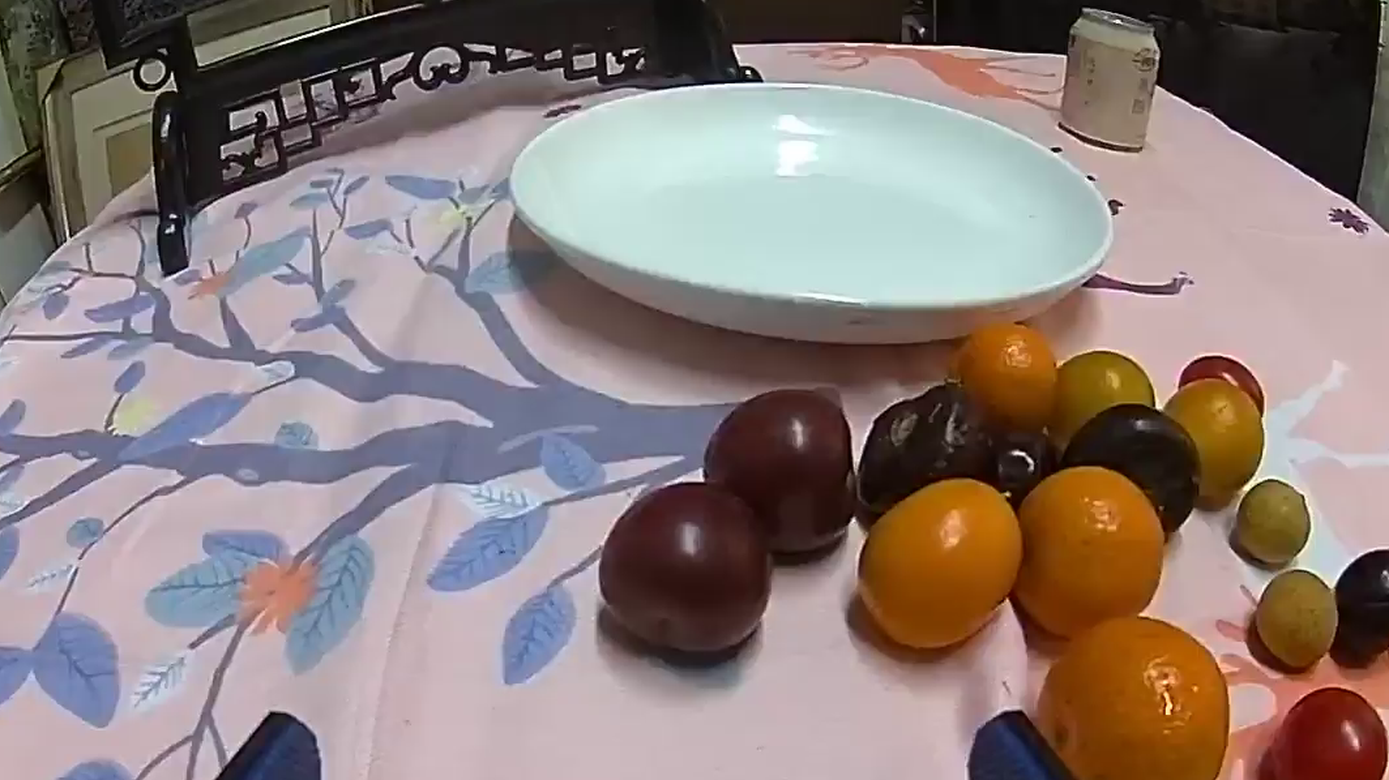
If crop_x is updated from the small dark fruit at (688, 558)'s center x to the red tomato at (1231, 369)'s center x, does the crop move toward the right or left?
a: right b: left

a

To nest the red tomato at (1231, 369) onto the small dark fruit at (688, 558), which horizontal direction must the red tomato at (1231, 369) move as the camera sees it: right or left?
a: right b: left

b

